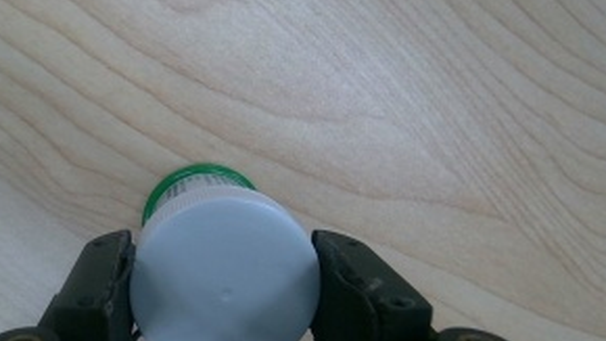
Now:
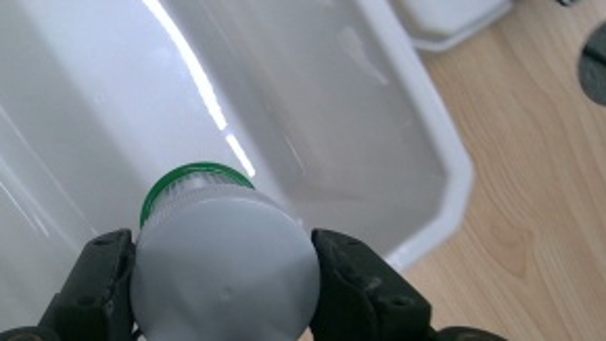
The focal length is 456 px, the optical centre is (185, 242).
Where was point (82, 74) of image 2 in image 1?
out of view
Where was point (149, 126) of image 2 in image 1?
out of view
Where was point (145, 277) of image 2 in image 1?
moved
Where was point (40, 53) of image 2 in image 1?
out of view
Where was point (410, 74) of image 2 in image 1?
out of view
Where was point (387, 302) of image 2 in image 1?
on the gripper
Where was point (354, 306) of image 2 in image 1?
on the gripper
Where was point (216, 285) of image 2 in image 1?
moved
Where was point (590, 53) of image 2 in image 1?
out of view
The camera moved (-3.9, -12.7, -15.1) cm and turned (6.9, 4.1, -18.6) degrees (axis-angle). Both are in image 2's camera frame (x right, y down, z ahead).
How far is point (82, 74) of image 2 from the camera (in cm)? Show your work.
Match in image 1: out of view, so can't triangulate
Depth by eye ≈ 25.0 cm
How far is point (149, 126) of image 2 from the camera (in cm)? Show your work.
Match in image 1: out of view, so can't triangulate
Depth by eye ≈ 25.5 cm
